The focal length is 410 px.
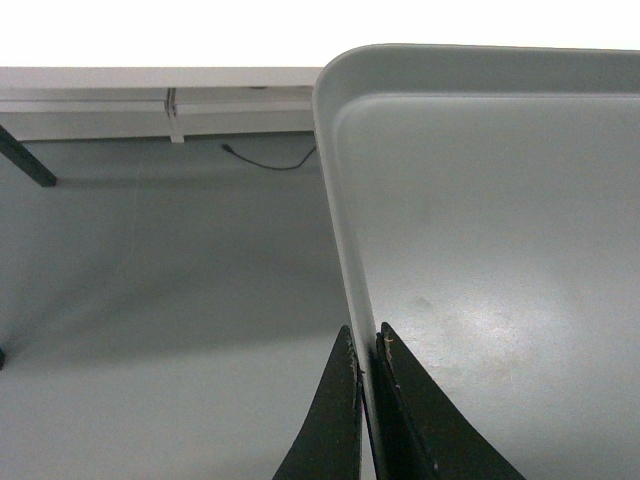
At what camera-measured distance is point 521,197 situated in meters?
0.130

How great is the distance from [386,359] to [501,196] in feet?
0.250

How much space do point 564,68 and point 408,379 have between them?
0.514 feet

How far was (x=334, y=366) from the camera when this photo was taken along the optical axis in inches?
3.14

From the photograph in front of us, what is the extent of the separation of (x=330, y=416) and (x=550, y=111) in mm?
152

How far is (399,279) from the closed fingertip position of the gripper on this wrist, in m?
0.020

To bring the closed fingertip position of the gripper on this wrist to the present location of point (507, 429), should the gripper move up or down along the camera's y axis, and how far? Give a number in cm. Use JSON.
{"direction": "down", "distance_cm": 2.2}

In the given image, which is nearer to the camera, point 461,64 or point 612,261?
point 612,261

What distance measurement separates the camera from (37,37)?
36.4cm

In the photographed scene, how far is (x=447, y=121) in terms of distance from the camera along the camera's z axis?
0.494ft

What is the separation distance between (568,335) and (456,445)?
0.238 feet

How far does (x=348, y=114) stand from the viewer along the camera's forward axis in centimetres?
14.6

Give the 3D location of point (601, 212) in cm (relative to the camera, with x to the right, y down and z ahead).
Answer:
(9.2, -1.2, 13.4)

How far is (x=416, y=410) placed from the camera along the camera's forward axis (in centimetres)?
7.0

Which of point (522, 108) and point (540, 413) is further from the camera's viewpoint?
point (522, 108)

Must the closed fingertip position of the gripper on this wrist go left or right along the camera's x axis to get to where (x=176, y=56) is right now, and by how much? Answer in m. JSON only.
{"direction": "left", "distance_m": 0.146}

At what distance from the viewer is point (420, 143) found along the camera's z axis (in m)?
0.143

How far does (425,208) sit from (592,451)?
3.03 inches

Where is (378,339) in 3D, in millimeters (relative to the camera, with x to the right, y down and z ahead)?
(11, 20, 89)

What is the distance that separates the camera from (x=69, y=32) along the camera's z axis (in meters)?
0.374

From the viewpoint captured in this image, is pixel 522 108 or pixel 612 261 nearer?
pixel 612 261

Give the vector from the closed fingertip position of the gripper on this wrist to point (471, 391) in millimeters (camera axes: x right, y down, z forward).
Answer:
(29, 15, 4)

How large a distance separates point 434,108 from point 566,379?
0.103 m

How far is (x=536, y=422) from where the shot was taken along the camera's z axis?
0.100 m

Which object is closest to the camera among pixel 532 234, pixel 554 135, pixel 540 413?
pixel 540 413

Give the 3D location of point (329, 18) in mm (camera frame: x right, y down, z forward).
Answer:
(2, -251, 440)

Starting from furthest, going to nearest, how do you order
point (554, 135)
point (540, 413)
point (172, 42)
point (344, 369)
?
point (172, 42), point (554, 135), point (540, 413), point (344, 369)
